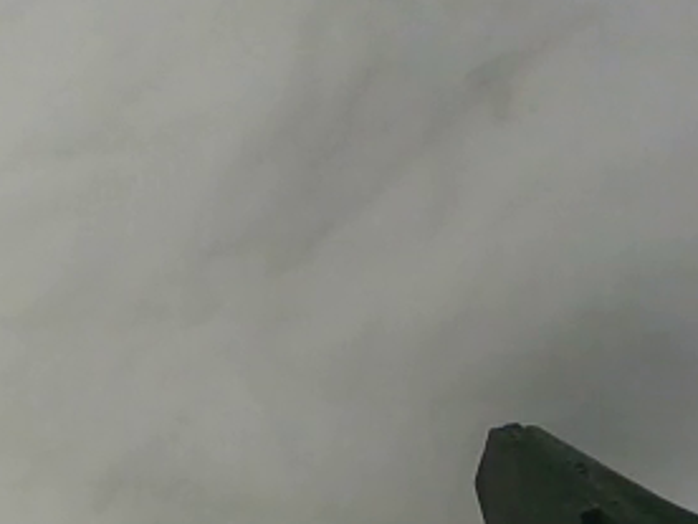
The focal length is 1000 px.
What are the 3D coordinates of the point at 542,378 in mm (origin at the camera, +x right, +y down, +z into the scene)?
(39, 24, 208)

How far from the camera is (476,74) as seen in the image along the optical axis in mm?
212

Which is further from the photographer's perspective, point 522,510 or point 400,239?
point 400,239

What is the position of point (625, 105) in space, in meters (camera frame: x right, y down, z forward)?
(0.054, -0.030, 0.203)

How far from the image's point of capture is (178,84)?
233mm

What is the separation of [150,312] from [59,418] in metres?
0.038

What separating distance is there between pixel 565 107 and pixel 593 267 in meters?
0.032

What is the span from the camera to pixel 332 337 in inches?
8.71

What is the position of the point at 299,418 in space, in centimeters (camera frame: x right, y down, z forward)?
(-1.1, 3.6, 22.3)

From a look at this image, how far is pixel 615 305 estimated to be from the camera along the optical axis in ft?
0.667

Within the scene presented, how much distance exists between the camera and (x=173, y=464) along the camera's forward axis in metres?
0.233

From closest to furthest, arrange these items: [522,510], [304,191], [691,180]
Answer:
[522,510] < [691,180] < [304,191]

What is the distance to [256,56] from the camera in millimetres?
227

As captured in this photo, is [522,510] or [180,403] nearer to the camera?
[522,510]

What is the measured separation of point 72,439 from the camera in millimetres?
241

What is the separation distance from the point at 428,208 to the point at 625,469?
6.6cm

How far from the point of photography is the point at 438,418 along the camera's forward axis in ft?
0.702

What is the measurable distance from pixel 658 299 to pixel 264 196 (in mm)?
86

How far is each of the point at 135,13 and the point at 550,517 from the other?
0.163m

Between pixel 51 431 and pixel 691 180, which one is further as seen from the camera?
pixel 51 431

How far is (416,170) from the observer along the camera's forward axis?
216 mm

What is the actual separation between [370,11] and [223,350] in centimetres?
8.2

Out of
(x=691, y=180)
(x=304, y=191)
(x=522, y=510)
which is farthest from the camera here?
(x=304, y=191)
